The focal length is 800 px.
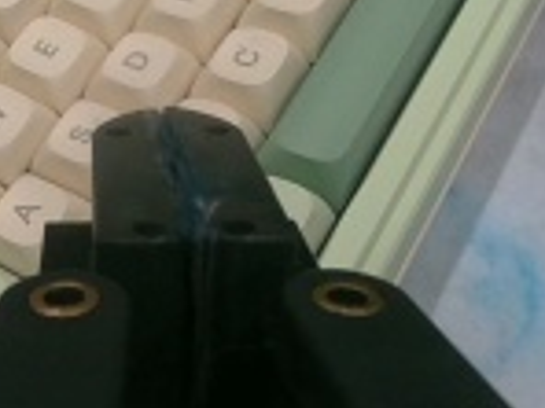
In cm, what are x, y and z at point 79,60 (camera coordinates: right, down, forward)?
(-3.8, -2.9, 15.6)

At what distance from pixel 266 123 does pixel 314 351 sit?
85mm

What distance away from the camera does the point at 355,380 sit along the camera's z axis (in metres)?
0.068

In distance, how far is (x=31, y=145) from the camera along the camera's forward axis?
148mm

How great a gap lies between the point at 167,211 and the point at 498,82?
0.106 m

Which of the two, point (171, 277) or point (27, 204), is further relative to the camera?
point (27, 204)

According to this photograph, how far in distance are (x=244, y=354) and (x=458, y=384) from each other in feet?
0.077

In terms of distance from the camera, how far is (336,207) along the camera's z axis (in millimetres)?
145

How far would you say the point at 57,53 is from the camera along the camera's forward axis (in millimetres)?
156

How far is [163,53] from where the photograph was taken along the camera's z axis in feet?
0.508

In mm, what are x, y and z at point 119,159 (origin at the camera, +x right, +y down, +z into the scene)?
(-19, -5, 97)

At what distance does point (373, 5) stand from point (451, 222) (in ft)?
0.149

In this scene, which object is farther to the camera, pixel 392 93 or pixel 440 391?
pixel 392 93

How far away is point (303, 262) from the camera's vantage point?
0.087 m

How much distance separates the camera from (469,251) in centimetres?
16.5

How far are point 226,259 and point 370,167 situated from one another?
74 mm

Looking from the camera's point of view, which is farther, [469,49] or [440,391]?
[469,49]

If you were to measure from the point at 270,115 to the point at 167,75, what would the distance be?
2.1cm

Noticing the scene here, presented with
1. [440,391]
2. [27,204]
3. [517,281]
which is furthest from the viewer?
[517,281]

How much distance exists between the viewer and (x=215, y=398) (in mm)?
85

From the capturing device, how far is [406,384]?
0.069 meters

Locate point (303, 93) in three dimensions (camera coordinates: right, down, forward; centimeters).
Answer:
(0.5, -2.0, 15.2)

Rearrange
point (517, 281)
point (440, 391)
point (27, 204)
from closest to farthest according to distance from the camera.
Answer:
point (440, 391), point (27, 204), point (517, 281)
